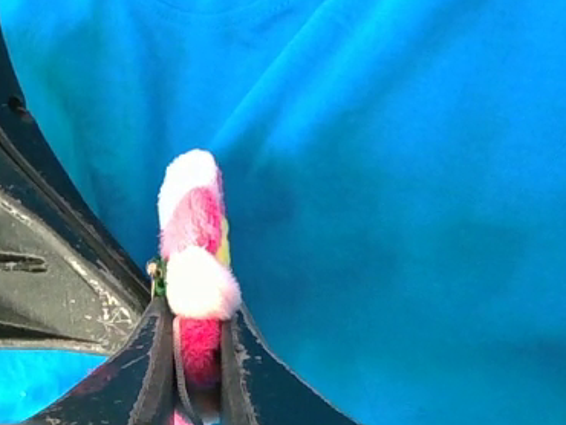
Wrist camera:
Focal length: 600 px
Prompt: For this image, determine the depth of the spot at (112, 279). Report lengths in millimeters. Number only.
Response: 150

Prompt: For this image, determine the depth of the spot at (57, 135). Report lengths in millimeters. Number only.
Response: 244

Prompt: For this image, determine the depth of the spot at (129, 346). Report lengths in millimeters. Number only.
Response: 108

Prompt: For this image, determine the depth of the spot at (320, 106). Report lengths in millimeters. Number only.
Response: 184

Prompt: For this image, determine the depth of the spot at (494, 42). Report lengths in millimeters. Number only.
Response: 161

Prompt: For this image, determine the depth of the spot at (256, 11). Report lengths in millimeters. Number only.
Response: 201

